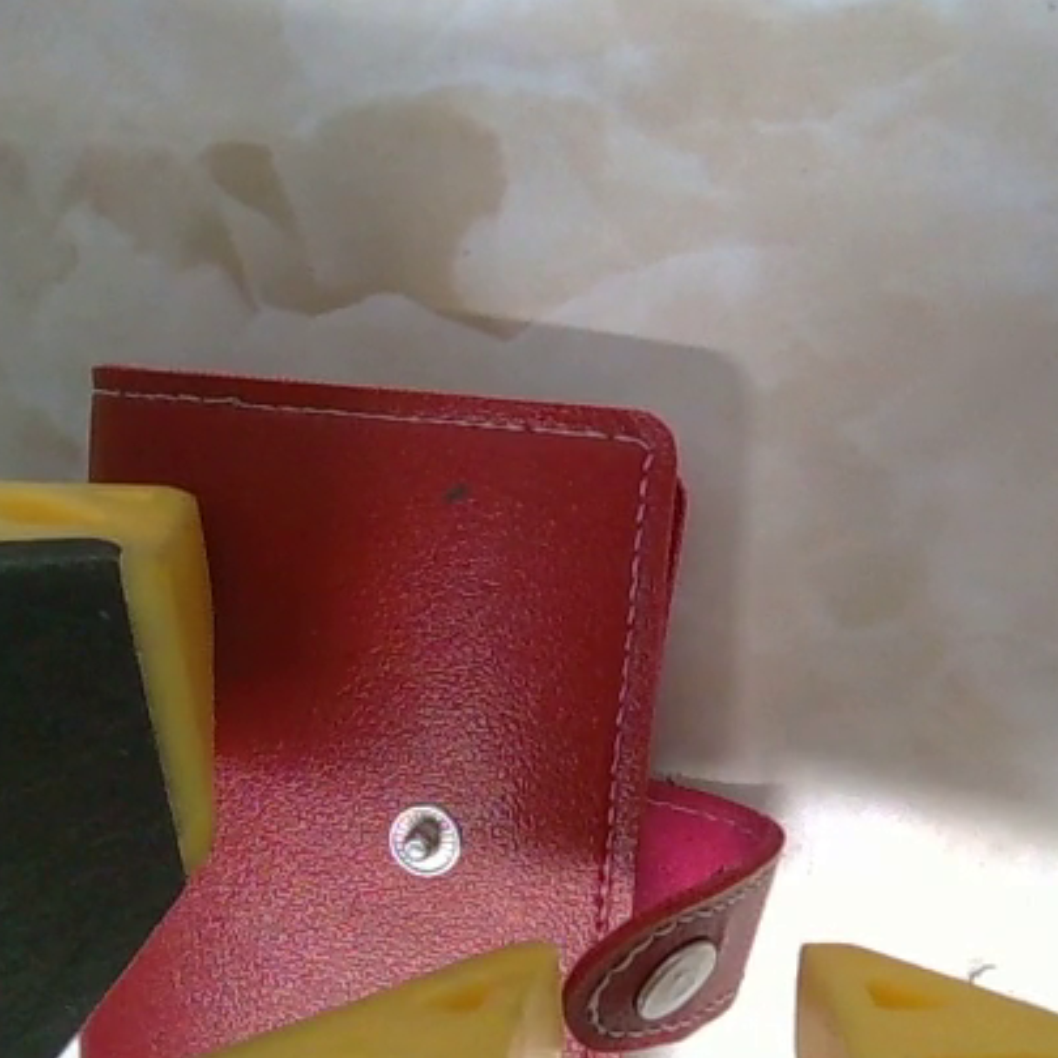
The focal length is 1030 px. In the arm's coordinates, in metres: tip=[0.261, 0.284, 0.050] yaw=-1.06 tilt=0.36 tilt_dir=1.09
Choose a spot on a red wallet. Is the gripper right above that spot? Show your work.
Red wallet: at (442, 568)
Where the gripper would land: (703, 925)
Error right in the image ≈ -0.031 m
Error up in the image ≈ 0.036 m
Image right, in the arm's axes = (cos(yaw), sin(yaw)) = (cos(-1.06), sin(-1.06)) = (0.489, -0.872)
Image up, in the arm's axes = (-sin(yaw), cos(yaw)) = (0.872, 0.489)
Move = error right * image right + error up * image up = -0.031 * (0.489, -0.872) + 0.036 * (0.872, 0.489) = (0.016, 0.045) m
Goal = tip + move = (0.261, 0.284) + (0.016, 0.045) = (0.277, 0.329) m
Length of the move = sqrt(0.016^2 + 0.045^2) = 0.048 m
Lined up (within 0.02 m)? 0.048 >= 0.02, so no
